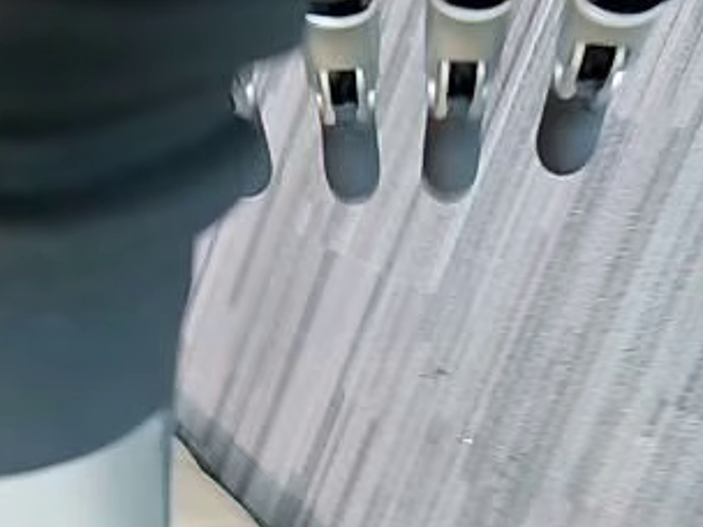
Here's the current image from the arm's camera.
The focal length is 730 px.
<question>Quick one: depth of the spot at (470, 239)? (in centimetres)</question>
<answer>I'd say 84.9 cm.</answer>
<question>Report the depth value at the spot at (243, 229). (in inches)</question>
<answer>Its depth is about 46.5 in.</answer>
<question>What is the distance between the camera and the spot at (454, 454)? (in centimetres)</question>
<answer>Close to 78.7 cm.</answer>
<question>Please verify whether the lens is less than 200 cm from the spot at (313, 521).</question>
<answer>yes</answer>
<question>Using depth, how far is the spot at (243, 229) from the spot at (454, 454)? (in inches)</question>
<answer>21.8 in</answer>
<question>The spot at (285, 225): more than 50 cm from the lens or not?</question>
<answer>yes</answer>
